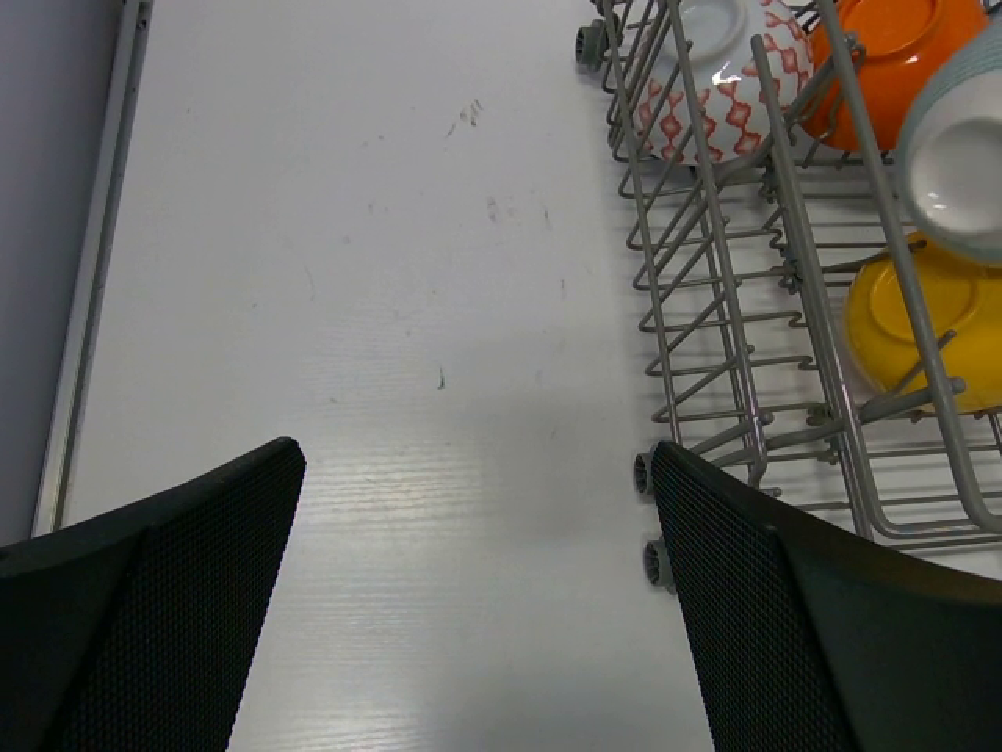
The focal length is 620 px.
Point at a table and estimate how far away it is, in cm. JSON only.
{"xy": [392, 314], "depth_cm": 41.3}
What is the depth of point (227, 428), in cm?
38.1
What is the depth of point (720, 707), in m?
0.105
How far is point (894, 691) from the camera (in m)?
0.060
